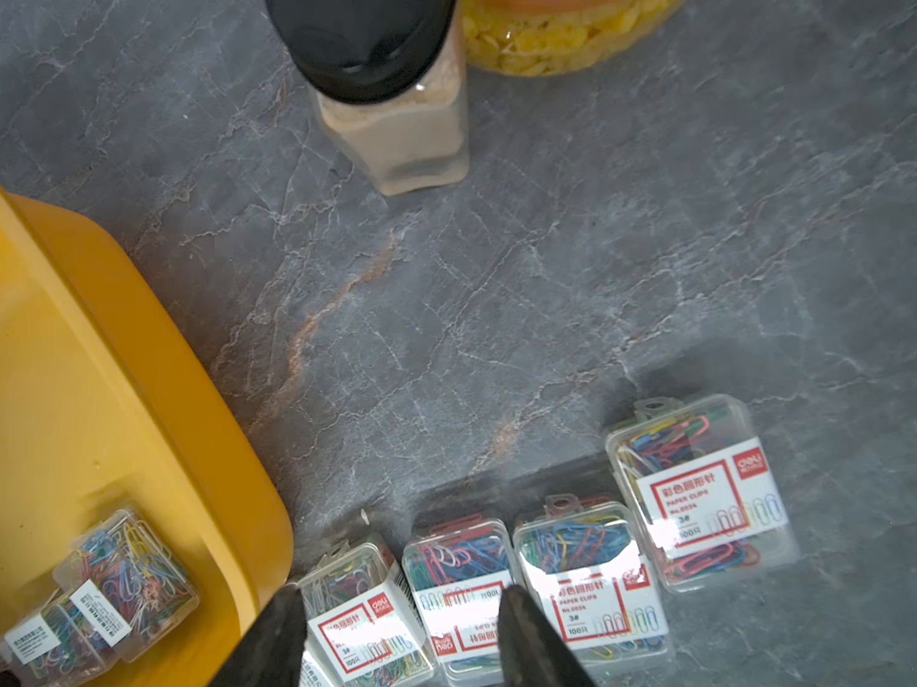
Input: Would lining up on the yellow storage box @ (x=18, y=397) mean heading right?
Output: no
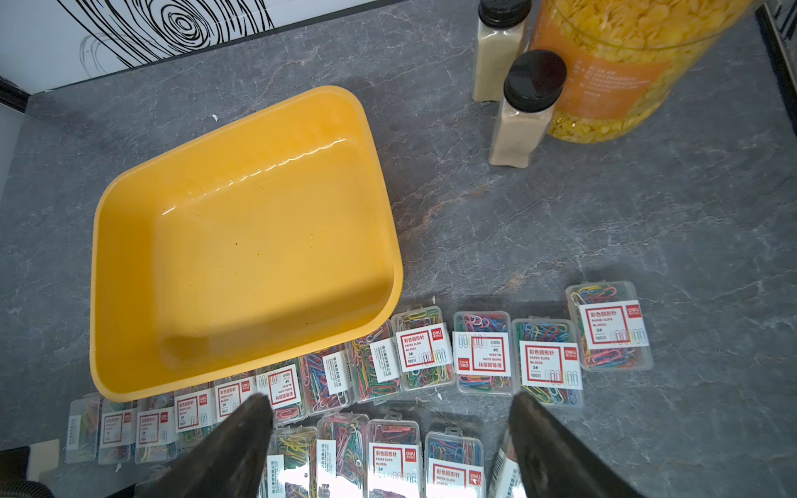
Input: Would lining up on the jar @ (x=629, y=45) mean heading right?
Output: yes
